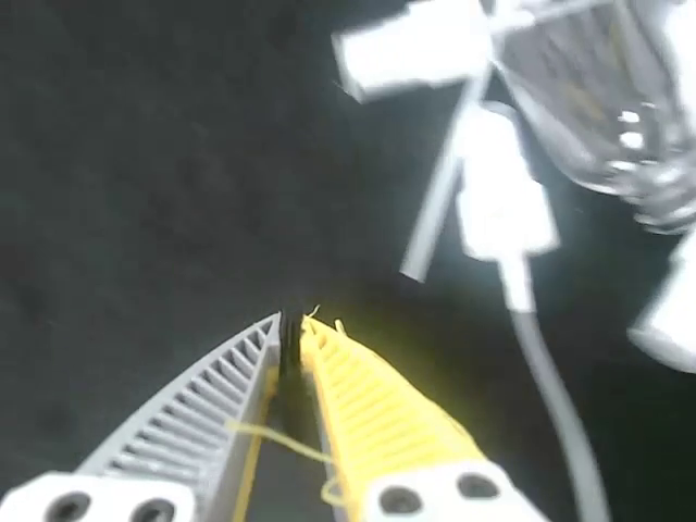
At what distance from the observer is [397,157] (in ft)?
0.541

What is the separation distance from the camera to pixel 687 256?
0.449 feet

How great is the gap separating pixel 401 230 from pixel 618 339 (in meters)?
0.070

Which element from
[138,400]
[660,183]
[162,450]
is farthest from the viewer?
[138,400]

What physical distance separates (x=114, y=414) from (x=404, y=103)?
0.469 ft

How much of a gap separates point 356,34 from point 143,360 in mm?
135

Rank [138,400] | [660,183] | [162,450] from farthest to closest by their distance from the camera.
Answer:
[138,400]
[660,183]
[162,450]

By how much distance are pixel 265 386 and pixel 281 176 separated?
0.274ft

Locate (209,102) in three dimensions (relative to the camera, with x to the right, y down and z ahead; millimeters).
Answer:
(-46, -55, 181)

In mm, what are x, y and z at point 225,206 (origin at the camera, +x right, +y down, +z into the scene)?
(-38, -17, 173)

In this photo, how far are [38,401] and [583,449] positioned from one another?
176 millimetres

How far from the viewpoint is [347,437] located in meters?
0.089

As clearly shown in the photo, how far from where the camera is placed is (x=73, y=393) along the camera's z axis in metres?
0.171

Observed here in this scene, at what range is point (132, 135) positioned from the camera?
0.604 feet

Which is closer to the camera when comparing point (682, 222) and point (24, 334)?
point (682, 222)

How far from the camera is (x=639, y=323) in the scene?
0.143m

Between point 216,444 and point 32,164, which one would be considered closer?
point 216,444

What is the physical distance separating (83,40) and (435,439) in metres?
0.197

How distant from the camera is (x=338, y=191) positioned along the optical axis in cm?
16.7

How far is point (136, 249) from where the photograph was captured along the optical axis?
17.6cm

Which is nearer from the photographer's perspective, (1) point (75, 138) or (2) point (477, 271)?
(2) point (477, 271)

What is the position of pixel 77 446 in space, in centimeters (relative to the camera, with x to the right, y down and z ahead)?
(-8.6, 6.5, 16.6)

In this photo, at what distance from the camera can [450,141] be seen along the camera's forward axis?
6.40 inches
